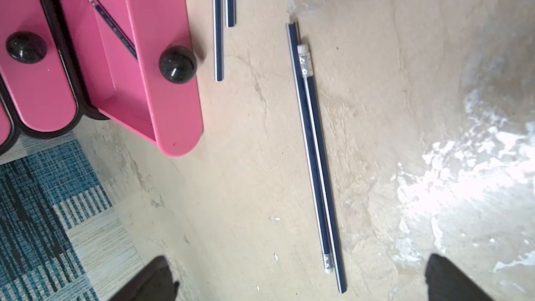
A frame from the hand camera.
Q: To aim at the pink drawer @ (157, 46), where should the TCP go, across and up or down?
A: Move the gripper 4.8 inches left and 1.1 inches up.
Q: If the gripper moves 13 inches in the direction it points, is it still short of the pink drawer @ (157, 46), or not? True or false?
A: False
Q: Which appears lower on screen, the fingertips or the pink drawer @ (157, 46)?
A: The fingertips are lower in the camera image.
